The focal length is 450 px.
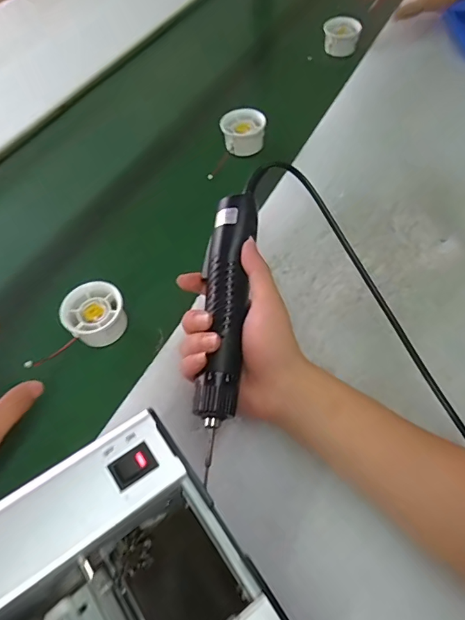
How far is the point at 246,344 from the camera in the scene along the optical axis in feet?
1.17

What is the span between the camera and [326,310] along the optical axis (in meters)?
0.44

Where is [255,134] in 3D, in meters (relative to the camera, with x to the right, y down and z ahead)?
(0.030, -0.225, 0.579)

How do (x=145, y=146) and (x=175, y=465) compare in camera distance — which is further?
(x=145, y=146)

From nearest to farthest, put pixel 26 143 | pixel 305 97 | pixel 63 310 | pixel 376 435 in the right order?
pixel 376 435 < pixel 63 310 < pixel 26 143 < pixel 305 97

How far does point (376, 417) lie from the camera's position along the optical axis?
0.34 metres

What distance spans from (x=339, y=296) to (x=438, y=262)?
11.4 cm

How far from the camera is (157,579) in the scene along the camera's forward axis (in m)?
0.29

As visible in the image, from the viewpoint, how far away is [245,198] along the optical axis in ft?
1.36

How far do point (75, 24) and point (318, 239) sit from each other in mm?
778

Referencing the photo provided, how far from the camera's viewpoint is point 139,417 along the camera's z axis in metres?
0.23

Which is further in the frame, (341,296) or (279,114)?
(279,114)

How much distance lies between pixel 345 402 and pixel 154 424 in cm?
16.0

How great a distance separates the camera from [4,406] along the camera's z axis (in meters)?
0.35

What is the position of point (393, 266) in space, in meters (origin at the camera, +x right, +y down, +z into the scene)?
(0.165, -0.045, 0.463)

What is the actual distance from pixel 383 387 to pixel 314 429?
10.2 centimetres

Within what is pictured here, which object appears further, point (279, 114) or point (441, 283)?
point (279, 114)

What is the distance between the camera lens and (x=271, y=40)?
1081mm

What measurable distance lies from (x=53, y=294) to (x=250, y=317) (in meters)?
0.29

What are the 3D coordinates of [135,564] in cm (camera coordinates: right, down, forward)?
(-6.2, 16.3, 29.0)

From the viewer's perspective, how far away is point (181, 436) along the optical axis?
0.38 m

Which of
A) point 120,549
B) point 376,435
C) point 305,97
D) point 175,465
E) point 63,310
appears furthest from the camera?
point 305,97

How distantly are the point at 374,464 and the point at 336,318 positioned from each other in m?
0.15
